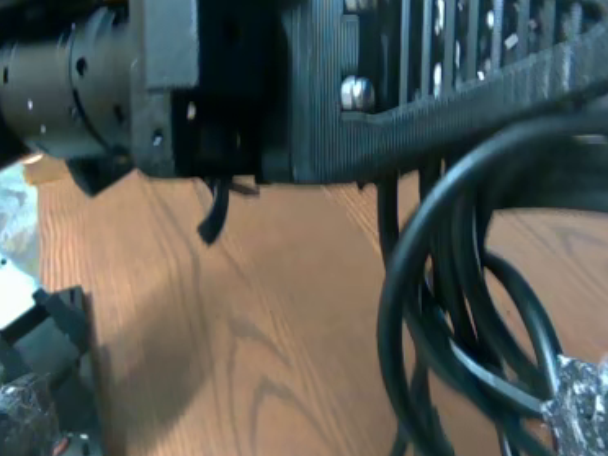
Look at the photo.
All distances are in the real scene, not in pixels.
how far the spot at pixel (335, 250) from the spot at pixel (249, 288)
About 13.7cm
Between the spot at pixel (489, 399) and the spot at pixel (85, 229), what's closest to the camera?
The spot at pixel (489, 399)
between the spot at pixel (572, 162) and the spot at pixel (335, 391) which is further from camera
The spot at pixel (335, 391)
